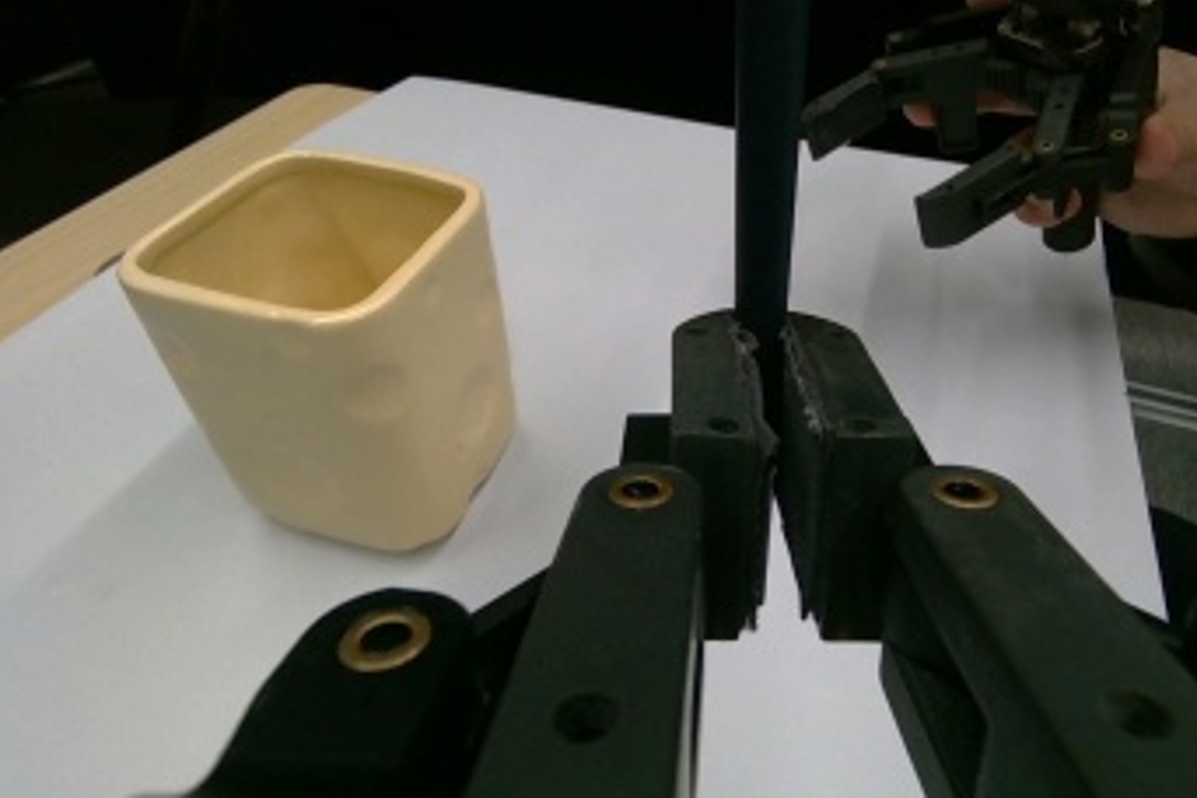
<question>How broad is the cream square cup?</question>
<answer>4.1 inches</answer>
